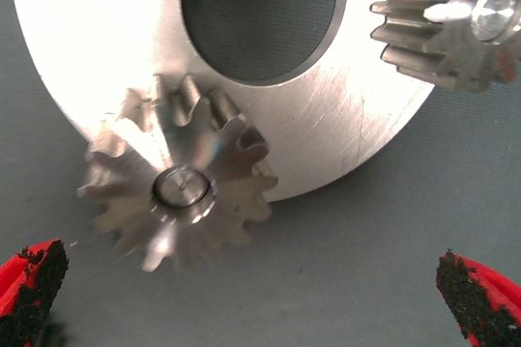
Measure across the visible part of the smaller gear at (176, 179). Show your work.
Actual span ~ 4.6 cm
Opposite edges: (119, 114), (232, 244)
Span in pixels = sqrt((232 - 119)**2 + (244 - 114)**2) = 172 px
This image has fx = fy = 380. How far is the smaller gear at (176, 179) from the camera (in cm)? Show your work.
Distance from the camera = focal length * actual span / span in pixels = 380 * 4.6 / 172 = 10.2 cm
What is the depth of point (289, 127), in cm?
12.5
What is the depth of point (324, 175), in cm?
13.7
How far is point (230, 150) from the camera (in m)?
0.092
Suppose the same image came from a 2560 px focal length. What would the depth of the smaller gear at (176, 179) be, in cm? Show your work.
Distance from the camera = focal length * actual span / span in pixels = 2560 * 4.6 / 172 = 68.5 cm
